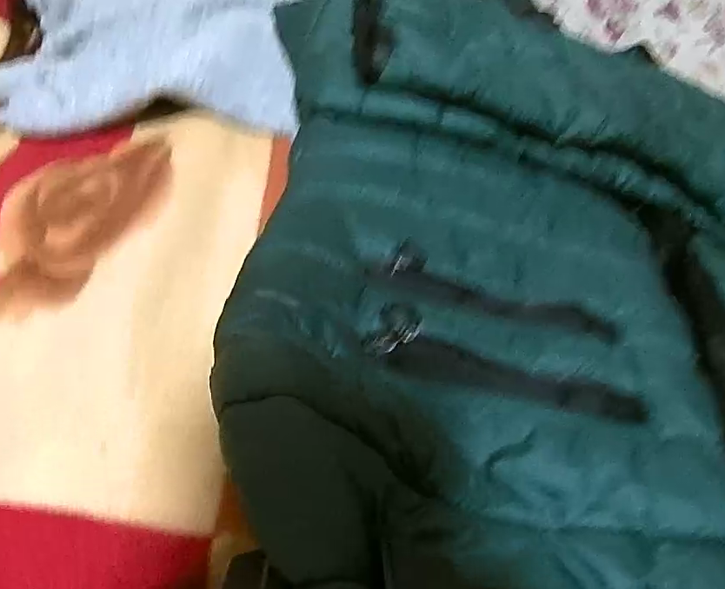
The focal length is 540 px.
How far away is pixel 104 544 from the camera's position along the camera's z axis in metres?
0.136

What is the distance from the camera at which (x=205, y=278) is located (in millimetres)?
216

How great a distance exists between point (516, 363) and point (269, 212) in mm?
141

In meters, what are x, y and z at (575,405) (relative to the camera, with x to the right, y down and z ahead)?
(0.077, 0.038, 0.179)

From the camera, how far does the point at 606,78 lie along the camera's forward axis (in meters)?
0.337

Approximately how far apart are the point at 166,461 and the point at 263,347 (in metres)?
0.050

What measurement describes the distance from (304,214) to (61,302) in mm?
108

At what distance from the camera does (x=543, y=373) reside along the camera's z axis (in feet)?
0.620

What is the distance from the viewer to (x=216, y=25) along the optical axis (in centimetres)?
38.3

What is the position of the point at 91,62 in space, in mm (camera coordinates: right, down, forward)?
(-210, -195, 362)

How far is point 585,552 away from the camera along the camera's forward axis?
5.44 inches

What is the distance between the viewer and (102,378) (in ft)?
0.572

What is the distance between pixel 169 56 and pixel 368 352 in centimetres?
25.8

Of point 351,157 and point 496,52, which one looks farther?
point 496,52

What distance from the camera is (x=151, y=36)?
37.6 centimetres

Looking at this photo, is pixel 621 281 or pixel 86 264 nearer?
pixel 86 264

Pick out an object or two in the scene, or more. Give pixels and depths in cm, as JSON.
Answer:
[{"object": "patterned blanket", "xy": [39, 372], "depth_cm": 17.2}]

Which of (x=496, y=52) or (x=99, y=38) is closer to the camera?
(x=496, y=52)
